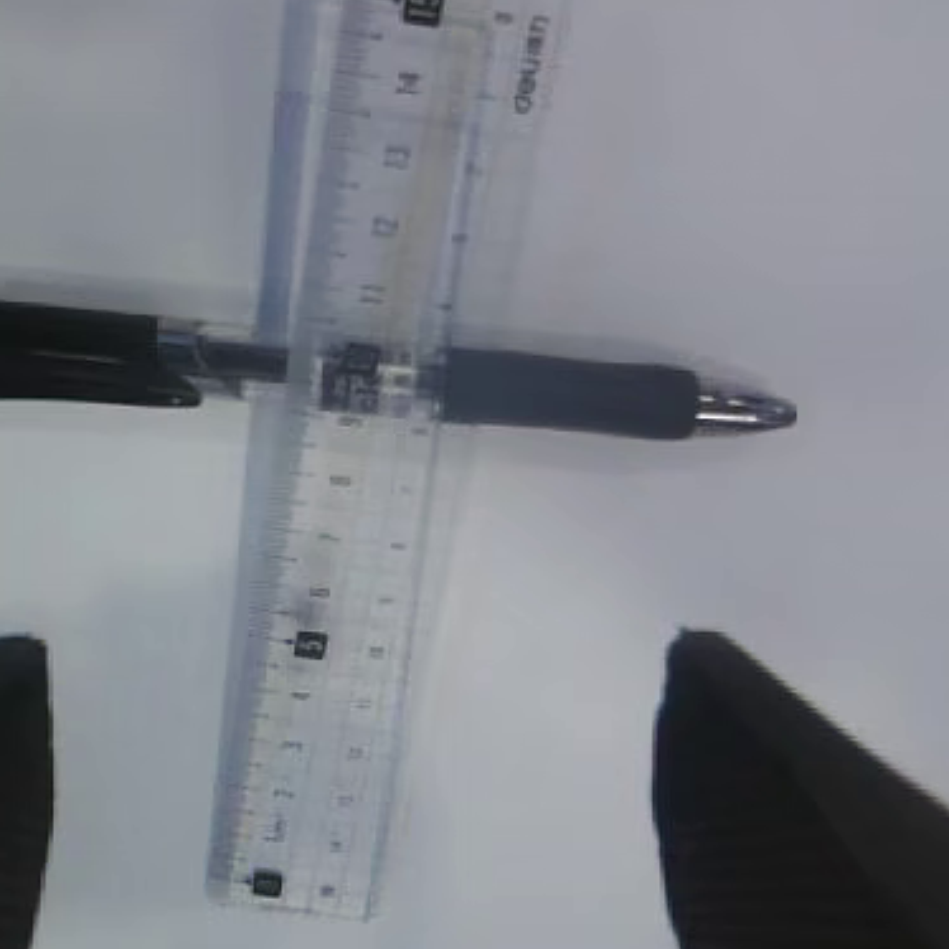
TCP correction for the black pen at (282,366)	0.01 meters left, 0.01 meters up
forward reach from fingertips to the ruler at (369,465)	0.07 meters
